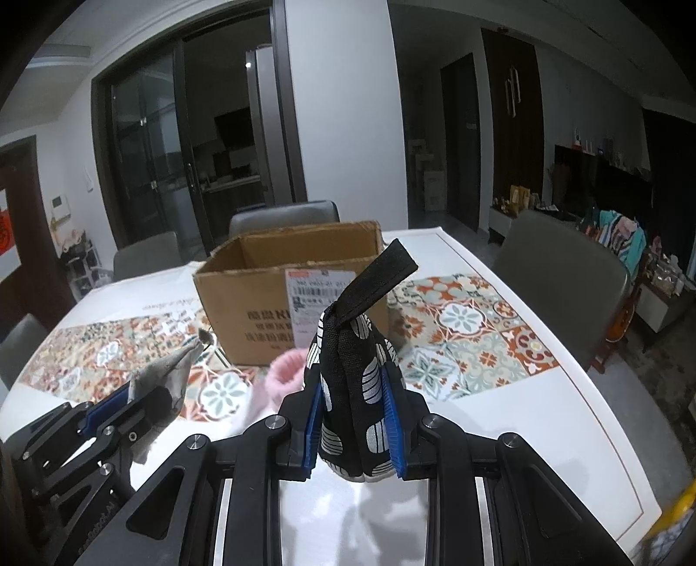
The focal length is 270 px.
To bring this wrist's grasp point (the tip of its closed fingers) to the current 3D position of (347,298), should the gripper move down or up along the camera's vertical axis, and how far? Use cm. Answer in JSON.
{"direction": "up", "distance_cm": 3.7}

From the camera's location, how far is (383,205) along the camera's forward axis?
151.2 centimetres

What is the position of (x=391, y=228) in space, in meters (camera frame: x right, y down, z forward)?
(0.241, -0.438, 1.591)

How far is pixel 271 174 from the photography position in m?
1.554

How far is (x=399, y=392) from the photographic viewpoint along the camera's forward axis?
0.300 feet

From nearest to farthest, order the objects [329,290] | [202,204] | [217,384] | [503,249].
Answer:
1. [329,290]
2. [217,384]
3. [503,249]
4. [202,204]

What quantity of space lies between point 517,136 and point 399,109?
1544 mm

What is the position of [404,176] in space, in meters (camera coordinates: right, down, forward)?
(0.304, -0.718, 1.421)

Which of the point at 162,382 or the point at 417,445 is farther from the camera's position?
the point at 162,382

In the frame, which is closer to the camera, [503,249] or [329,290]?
[329,290]

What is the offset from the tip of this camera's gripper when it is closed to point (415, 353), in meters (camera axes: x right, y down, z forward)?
(0.086, 0.036, 0.226)

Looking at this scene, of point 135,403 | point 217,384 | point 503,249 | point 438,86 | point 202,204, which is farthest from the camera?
point 438,86

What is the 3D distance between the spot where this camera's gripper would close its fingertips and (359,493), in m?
0.163

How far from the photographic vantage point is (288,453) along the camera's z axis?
6.6 cm

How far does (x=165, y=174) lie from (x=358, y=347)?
1.985m

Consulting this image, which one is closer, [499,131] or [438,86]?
[499,131]

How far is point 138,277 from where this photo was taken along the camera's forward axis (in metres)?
0.756

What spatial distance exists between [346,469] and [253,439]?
5.8cm

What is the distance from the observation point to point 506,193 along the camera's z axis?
2.177 metres

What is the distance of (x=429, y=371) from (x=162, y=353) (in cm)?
45.2

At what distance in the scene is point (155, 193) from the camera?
140.8 cm

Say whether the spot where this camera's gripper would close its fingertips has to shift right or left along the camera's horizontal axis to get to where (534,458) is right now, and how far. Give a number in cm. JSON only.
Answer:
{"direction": "right", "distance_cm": 5.1}

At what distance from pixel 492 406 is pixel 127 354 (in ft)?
2.082

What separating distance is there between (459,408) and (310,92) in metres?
1.551

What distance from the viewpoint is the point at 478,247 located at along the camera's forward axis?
7.857 ft

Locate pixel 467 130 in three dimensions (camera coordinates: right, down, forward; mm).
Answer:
(1309, -1916, 2397)

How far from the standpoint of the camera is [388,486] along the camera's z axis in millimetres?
207
